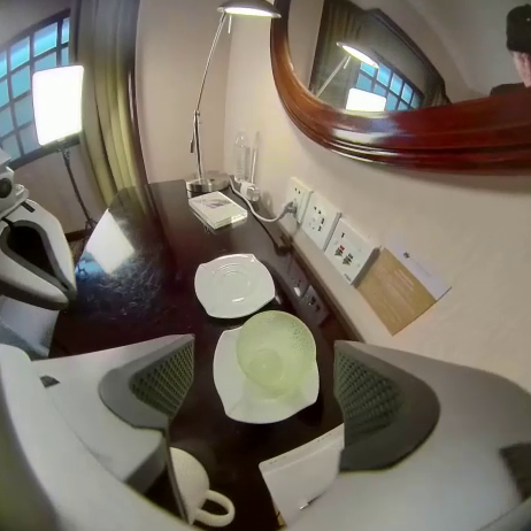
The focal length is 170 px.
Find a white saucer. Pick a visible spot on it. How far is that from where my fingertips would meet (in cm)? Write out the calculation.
Where the fingertips would meet: at (251, 334), depth ≈ 10.7 cm
White saucer: at (235, 285), depth ≈ 31.6 cm
Forward = object depth - fingertip depth = 31.6 - 10.7 = 20.9 cm
Right of the fingertips ≈ -4.3 cm
Down from the fingertips ≈ 0.8 cm
Distance = sqrt(forward^2 + right^2 + down^2) = sqrt(20.9^2 + (-4.3)^2 + 0.8^2) = 21.4 cm
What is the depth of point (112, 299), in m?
0.263
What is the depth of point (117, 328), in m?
0.228
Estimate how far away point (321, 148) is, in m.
0.304
